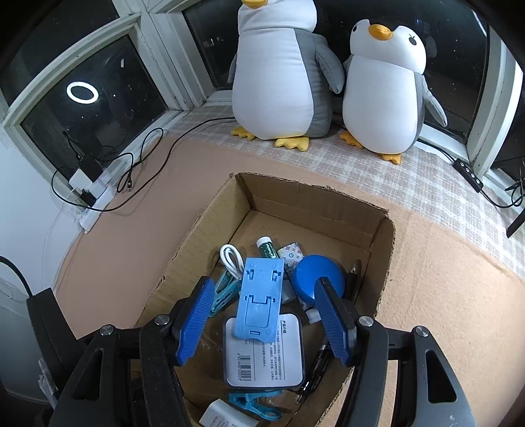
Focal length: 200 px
The white power strip has a depth from the camera of 14 inches.
Measured in 3D, the distance from the light blue phone stand @ (261,299) to the white power strip @ (98,204) is 17 inches.
A straight line from the green-and-white tube @ (265,246) to the barcode label @ (263,358) would be 4 inches long.
